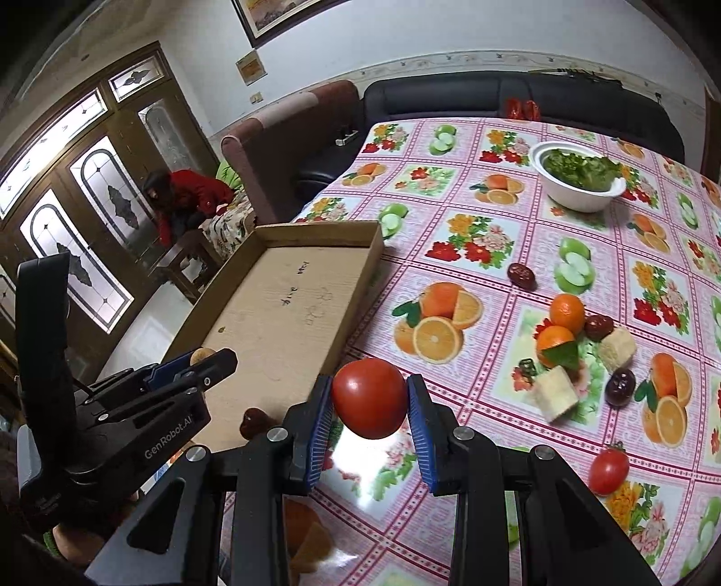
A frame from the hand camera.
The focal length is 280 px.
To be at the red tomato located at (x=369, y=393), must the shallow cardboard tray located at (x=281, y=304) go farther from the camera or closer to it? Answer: closer
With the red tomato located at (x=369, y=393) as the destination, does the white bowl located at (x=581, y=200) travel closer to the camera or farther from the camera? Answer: closer
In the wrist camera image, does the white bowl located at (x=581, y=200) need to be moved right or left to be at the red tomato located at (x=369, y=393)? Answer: left
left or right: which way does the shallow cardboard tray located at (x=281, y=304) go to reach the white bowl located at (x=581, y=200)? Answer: right
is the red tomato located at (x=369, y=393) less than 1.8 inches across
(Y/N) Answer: Y
